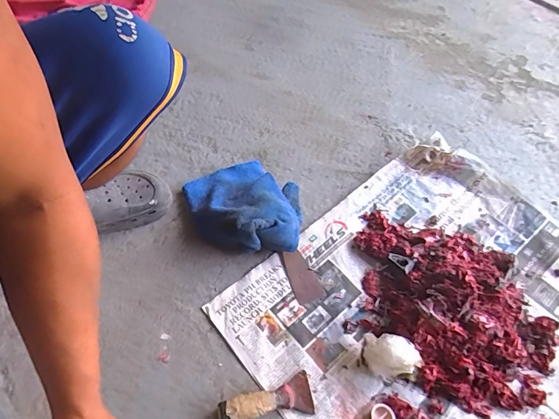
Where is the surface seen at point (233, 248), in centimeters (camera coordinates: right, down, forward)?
(-8.5, 7.2, 67.8)

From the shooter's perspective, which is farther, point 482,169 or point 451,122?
point 451,122

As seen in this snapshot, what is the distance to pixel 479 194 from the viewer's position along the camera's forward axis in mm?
810

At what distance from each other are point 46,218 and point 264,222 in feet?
1.230

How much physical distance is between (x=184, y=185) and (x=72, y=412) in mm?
464

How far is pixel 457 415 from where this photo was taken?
0.580 m

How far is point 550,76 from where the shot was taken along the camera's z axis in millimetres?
1106

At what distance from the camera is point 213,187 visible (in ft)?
2.328

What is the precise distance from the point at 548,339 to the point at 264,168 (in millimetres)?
575

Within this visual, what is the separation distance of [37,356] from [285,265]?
1.385ft

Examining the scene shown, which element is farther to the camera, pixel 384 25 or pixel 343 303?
pixel 384 25

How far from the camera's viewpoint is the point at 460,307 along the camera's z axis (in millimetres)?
598

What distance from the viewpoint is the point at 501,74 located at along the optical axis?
1067 mm

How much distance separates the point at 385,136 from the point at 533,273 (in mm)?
394

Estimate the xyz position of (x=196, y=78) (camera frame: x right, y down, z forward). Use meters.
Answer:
(-0.204, -0.319, 0.895)

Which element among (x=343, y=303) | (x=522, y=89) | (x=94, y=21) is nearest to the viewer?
(x=94, y=21)

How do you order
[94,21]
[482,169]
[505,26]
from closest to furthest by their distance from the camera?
[94,21] < [482,169] < [505,26]

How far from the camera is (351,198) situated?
0.763m

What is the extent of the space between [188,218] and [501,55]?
1022 mm

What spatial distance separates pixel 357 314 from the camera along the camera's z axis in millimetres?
642

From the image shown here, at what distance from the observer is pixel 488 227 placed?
779 mm

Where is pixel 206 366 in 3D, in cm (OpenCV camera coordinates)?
(-11.3, 24.3, 57.0)

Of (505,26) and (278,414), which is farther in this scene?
(505,26)
